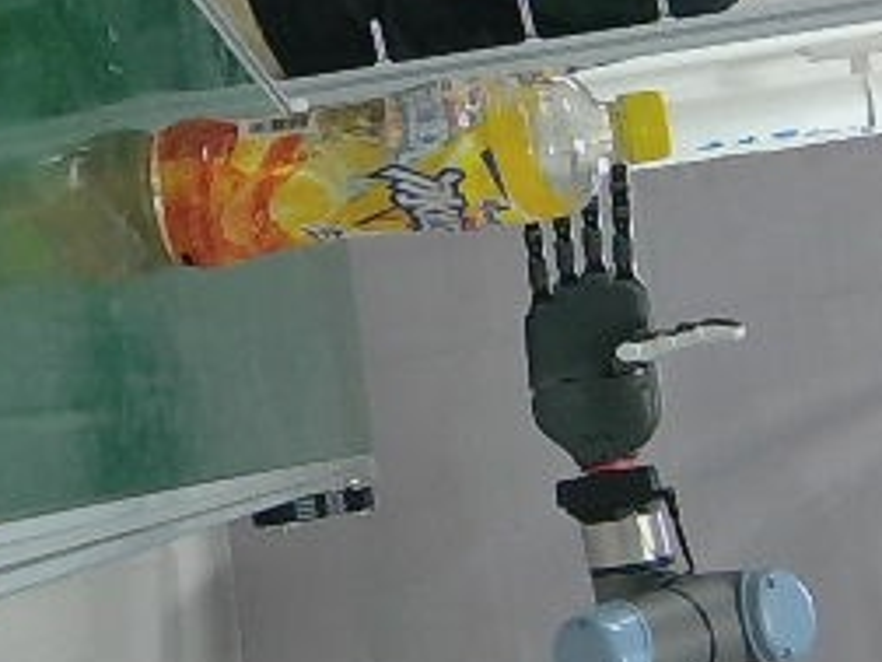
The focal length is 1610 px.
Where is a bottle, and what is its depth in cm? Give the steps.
Pixel: (292, 180)
Endpoints: (401, 93), (419, 229)
Span in the image = sqrt((419 - 401)^2 + (229 - 93)^2) = 137 px
Actual span ≈ 6.0 cm
Depth = focal length * actual span / span in the image = 1610 * 6.0 / 137 = 70.5 cm
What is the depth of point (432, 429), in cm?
172.7
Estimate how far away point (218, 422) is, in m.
0.755
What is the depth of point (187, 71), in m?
0.793
